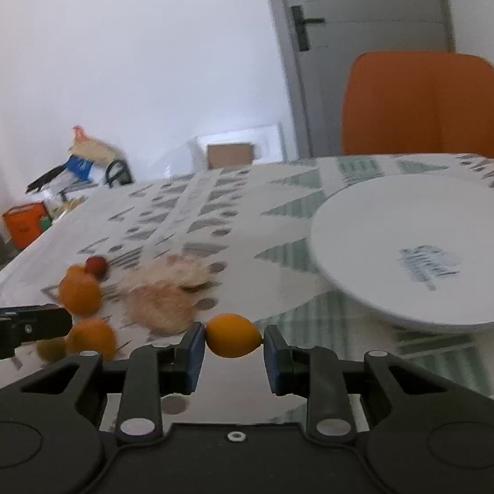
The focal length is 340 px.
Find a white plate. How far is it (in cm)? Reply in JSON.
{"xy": [439, 253], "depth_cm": 24.6}
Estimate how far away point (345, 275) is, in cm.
22.5
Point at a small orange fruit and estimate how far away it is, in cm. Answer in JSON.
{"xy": [232, 338], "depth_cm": 13.0}
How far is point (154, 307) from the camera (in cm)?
25.6
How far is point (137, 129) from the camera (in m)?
1.780
